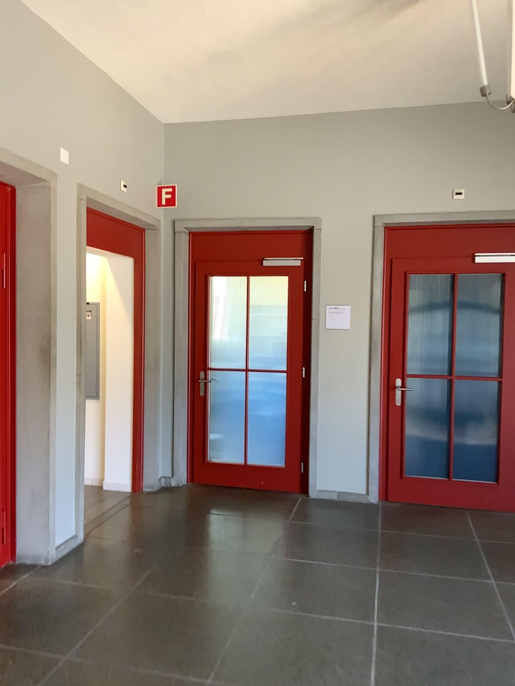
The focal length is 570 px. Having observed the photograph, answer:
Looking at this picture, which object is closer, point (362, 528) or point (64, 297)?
point (64, 297)

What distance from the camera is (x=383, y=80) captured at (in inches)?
163

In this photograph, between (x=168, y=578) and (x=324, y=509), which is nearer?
(x=168, y=578)

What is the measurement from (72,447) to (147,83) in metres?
2.74

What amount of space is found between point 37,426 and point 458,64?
368 centimetres

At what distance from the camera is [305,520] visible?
14.6ft

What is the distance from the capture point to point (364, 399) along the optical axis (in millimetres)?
4949

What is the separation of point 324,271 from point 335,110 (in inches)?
54.2

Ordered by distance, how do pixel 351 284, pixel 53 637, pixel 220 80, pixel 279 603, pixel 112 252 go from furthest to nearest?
1. pixel 351 284
2. pixel 112 252
3. pixel 220 80
4. pixel 279 603
5. pixel 53 637

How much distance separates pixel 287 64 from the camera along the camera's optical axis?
3902 mm

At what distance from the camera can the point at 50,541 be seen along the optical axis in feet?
11.9

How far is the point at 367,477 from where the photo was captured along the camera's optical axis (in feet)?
16.2

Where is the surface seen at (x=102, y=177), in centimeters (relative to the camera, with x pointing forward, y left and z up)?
(417, 113, 116)

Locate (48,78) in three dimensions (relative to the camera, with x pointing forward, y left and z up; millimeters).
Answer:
(3492, 1277, 1583)

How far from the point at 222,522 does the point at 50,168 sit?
9.17 ft

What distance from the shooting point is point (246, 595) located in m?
3.22

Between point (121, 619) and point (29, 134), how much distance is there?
2.74 m

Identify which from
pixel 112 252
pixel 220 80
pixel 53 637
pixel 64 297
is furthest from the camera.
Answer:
pixel 112 252

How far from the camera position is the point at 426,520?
4496 millimetres

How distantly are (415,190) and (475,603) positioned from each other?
321cm

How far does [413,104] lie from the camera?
15.4 ft

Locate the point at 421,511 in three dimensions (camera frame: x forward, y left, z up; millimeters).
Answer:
(4691, -1358, -1455)

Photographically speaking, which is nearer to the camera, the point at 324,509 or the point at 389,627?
the point at 389,627
